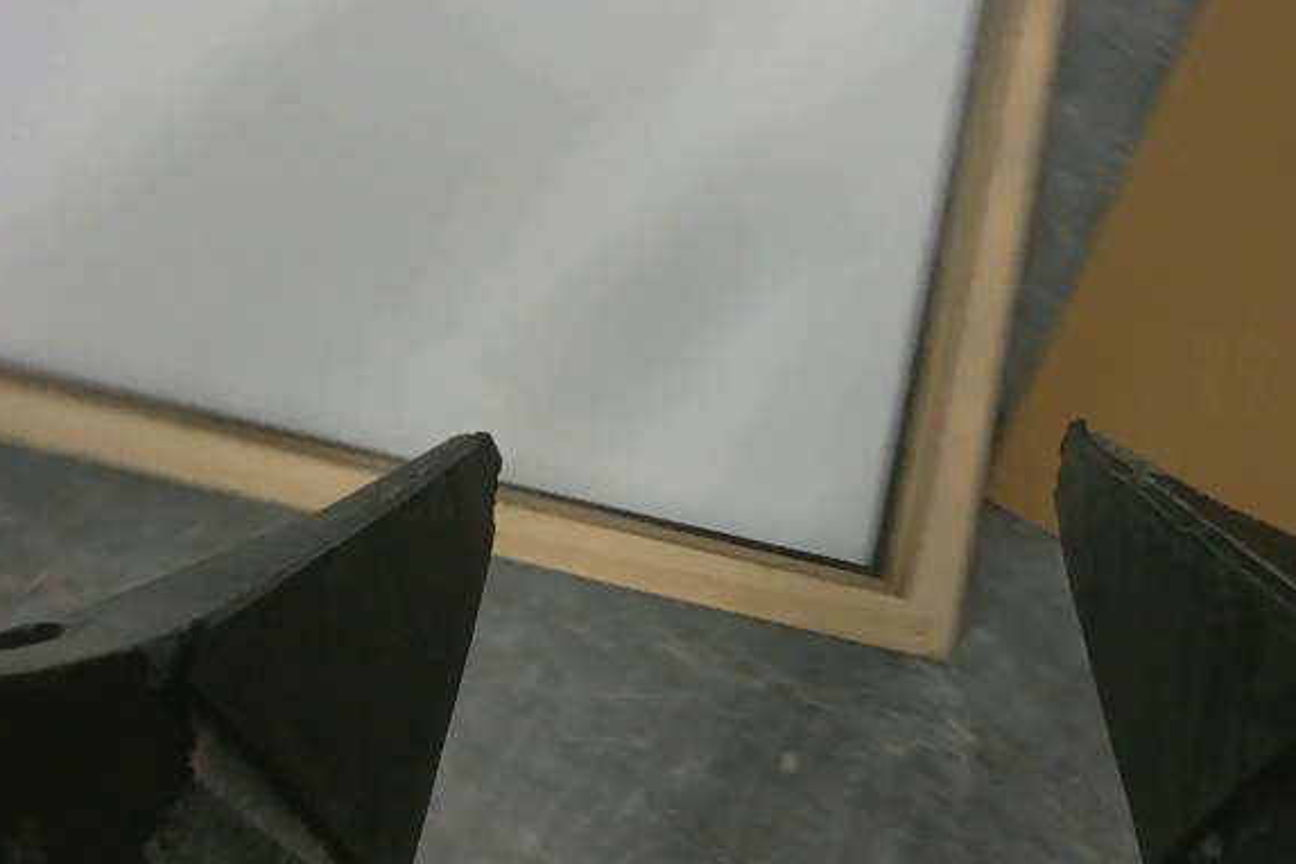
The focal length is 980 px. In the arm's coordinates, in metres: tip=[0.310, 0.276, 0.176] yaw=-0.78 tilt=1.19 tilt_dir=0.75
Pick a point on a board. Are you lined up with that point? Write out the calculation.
Board: pixel (213, 270)
Where the gripper would land if it went straight down: (728, 545)
Gap right in the picture ≈ -0.169 m
Gap up in the picture ≈ 0.086 m
Picture right, in the arm's axes = (cos(yaw), sin(yaw)) = (cos(-0.78), sin(-0.78)) = (0.711, -0.703)
Picture up, in the arm's axes = (-sin(yaw), cos(yaw)) = (0.703, 0.711)
Move = gap right · picture right + gap up · picture up = -0.169 · (0.711, -0.703) + 0.086 · (0.703, 0.711) = (-0.060, 0.180) m
New position = tip + move = (0.310, 0.276) + (-0.060, 0.180) = (0.250, 0.456) m
Length of the move = √((-0.060)² + 0.180²) = 0.190 m
Lined up (within 0.02 m)? 0.190 ≥ 0.02, so no
